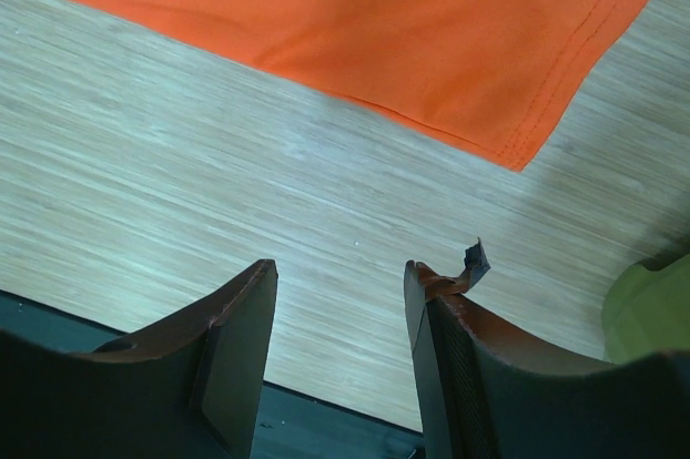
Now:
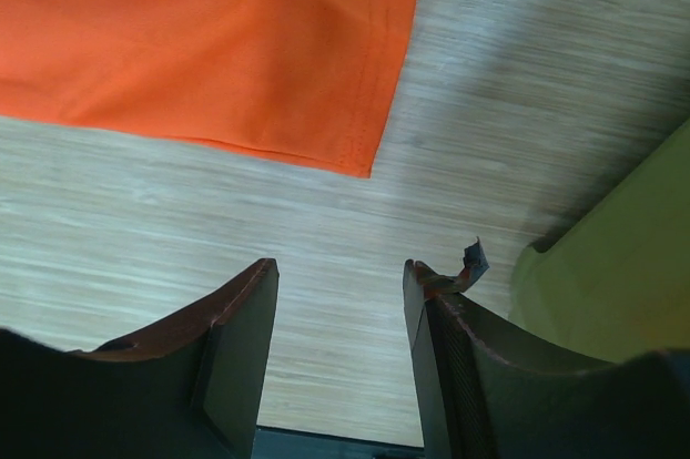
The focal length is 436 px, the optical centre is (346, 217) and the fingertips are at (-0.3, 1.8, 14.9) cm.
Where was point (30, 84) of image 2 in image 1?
[243, 26]
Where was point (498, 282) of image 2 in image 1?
[594, 293]
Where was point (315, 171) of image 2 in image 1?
[469, 157]
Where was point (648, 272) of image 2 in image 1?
out of view
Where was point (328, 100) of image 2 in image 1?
[509, 93]
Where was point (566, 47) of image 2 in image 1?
out of view
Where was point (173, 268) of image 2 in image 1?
[294, 226]
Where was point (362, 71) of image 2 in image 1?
[548, 72]
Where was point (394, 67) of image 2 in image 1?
[579, 74]
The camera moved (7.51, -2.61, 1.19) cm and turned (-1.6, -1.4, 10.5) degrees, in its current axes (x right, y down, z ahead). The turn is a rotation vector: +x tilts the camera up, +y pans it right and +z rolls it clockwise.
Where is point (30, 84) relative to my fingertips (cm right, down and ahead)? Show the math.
In image 1: (243, 26)
Lens distortion: small
With the camera's turn undone = (243, 26) rotated by (1.6, 1.4, -10.5) degrees = (219, 34)
Parallax in x = 219 - 30 = 189 px
Pixels from centre = 219 - 346 = -127 px
Depth = (focal length · move right - pixels from centre · move ahead) / parallax = (436 · 7.51 - (-127) · 1.19) / 189 = (3274.36 - (-151.13)) / 189 = 3425.49 / 189 = 18.1 cm
Right of the camera ≈ -13.3 cm
Down from the camera ≈ -5.6 cm
Offset = (right, down, depth) - fingertips = (-13.3, -5.6, 18.1) - (-0.3, 1.8, 14.9) = (-13.0, -7.4, 3.2) cm
Between the fingers? no
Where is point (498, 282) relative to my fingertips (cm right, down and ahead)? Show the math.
In image 1: (594, 293)
Lens distortion: small
With the camera's turn undone = (594, 293) rotated by (1.6, 1.4, -10.5) degrees = (616, 234)
Parallax in x = 616 - 498 = 118 px
Pixels from centre = 616 - 346 = 270 px
Depth = (focal length · move right - pixels from centre · move ahead) / parallax = (436 · 7.51 - 270 · 1.19) / 118 = (3274.36 - 321.3) / 118 = 2953.06 / 118 = 25.0 cm
Right of the camera = (x - centre x) · depth / focal length = (498 - 346) · 25.0 / 436 = 8.7 cm
Down from the camera = (y - centre y) · depth / focal length = (282 - 217) · 25.0 / 436 = 3.7 cm
Offset = (right, down, depth) - fingertips = (8.7, 3.7, 25.0) - (-0.3, 1.8, 14.9) = (9.0, 1.9, 10.1) cm
Between the fingers? no
